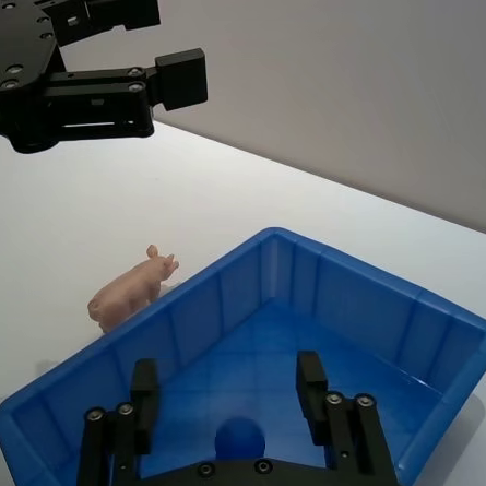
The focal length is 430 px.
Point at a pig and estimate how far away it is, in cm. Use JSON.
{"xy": [134, 288], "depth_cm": 34.1}
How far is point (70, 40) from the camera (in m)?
0.207
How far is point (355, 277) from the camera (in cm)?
30.5
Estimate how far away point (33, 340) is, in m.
0.369
